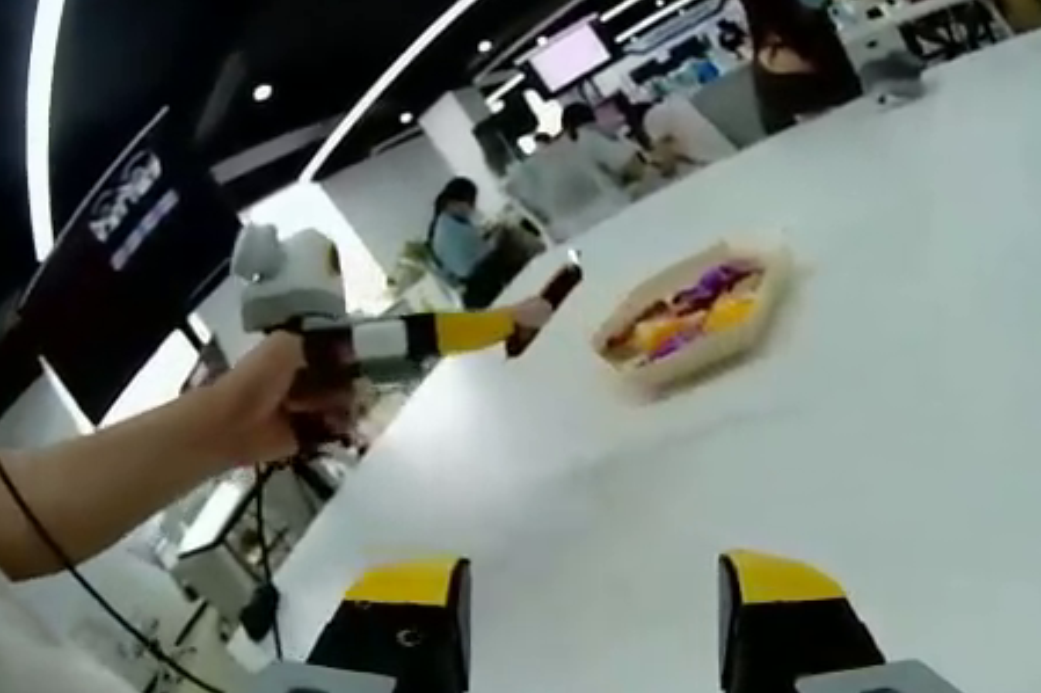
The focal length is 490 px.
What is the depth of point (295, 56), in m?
2.919
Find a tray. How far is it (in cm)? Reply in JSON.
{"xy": [752, 318], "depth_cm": 37.3}
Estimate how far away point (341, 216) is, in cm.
478.0
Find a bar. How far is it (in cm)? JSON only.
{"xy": [555, 295], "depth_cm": 31.1}
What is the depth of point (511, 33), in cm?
474.3
